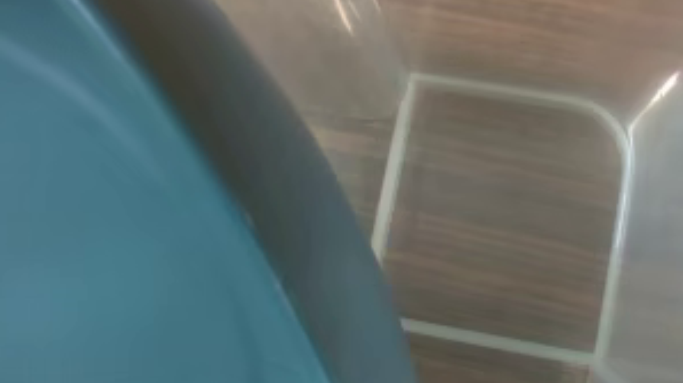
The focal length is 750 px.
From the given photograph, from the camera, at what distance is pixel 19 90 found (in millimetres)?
117

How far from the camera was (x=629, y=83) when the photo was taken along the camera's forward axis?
0.217m

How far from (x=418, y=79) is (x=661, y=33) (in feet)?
0.250

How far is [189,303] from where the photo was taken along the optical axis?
12.1 centimetres

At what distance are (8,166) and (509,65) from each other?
5.90 inches

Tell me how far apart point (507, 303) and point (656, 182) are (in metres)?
0.057

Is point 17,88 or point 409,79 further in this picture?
point 409,79

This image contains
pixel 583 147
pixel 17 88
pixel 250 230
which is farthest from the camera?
pixel 583 147

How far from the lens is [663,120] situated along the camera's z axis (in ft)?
0.699

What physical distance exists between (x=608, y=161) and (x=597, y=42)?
40 mm

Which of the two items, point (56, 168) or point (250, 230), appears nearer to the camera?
point (250, 230)

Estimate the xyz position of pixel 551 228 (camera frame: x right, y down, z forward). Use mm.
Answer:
(61, 11, 209)

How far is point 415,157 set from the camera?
0.222 m

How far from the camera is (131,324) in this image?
0.126 m

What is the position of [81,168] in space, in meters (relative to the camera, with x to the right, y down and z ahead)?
(-0.038, -0.004, 0.118)

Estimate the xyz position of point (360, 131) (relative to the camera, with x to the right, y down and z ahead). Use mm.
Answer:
(7, -18, 228)

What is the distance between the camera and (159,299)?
0.122 m

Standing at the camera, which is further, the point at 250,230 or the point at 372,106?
the point at 372,106

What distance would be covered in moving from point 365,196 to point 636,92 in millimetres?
88

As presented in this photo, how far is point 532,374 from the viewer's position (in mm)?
204

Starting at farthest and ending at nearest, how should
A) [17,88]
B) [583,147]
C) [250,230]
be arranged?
[583,147]
[17,88]
[250,230]

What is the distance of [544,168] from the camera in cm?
21.2

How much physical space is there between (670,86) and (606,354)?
0.083m
